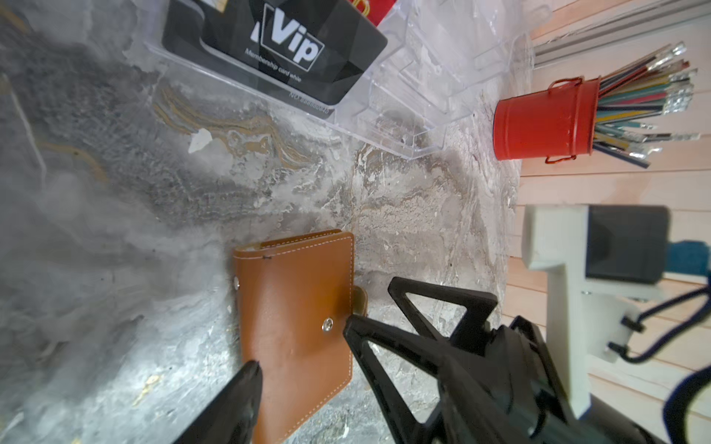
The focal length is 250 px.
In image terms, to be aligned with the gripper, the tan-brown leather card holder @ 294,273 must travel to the right.
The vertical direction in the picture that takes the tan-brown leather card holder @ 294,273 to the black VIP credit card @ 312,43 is up.
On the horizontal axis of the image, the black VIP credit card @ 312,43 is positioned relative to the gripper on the left.
